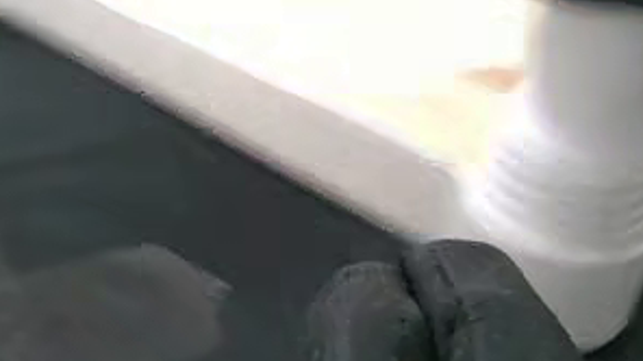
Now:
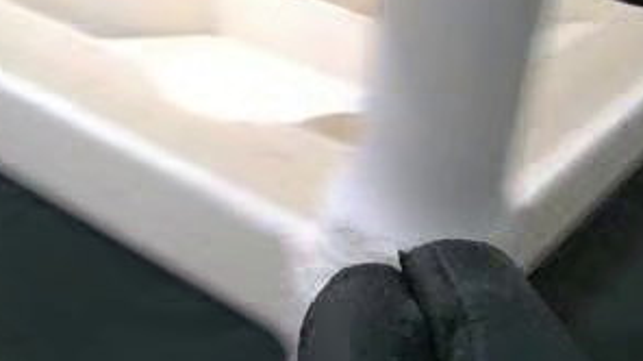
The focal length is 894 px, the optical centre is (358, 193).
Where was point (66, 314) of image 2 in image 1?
[251, 230]
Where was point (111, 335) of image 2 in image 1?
[292, 249]
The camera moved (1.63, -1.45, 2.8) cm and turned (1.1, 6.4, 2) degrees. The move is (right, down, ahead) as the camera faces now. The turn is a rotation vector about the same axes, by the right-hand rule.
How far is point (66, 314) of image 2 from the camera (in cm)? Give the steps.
Match in image 1: (251, 230)
Lens distortion: small
With the camera's turn undone = (251, 230) rotated by (-1.1, -6.4, -2) degrees = (149, 254)
Parallax in x = 149 - 66 = 83 px
Pixels from centre = 149 - 358 = -209 px
Depth = (focal length * move right - pixels from centre * move ahead) / parallax = (894 * 1.63 - (-209) * 2.8) / 83 = (1457.22 - (-585.2)) / 83 = 2042.42 / 83 = 24.6 cm
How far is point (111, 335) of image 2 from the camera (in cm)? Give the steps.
Match in image 1: (292, 249)
Lens distortion: small
With the camera's turn undone = (292, 249) rotated by (-1.1, -6.4, -2) degrees = (193, 271)
Parallax in x = 193 - 111 = 82 px
Pixels from centre = 193 - 358 = -165 px
Depth = (focal length * move right - pixels from centre * move ahead) / parallax = (894 * 1.63 - (-165) * 2.8) / 82 = (1457.22 - (-462)) / 82 = 1919.22 / 82 = 23.4 cm
